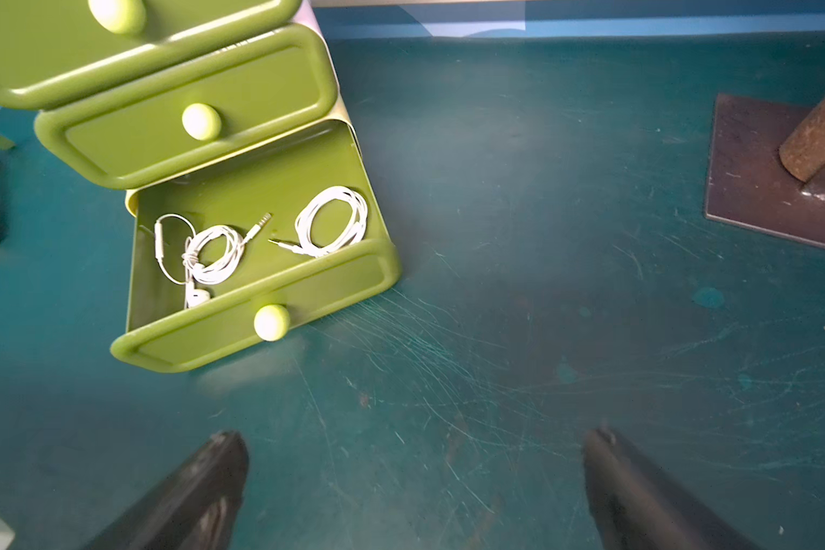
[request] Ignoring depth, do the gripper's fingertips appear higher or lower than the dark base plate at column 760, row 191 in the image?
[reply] The gripper's fingertips are lower in the image.
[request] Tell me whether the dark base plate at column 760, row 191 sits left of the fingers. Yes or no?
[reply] No
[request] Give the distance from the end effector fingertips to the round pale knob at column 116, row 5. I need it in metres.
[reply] Something like 0.246 metres.
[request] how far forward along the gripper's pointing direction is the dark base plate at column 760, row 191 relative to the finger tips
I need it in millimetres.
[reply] Approximately 232 millimetres.
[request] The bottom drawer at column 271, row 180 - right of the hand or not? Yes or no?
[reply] No
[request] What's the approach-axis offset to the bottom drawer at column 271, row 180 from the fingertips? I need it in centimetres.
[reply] Around 30.0 centimetres to go.
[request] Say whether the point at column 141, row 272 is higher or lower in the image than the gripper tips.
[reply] The point at column 141, row 272 is higher in the image.
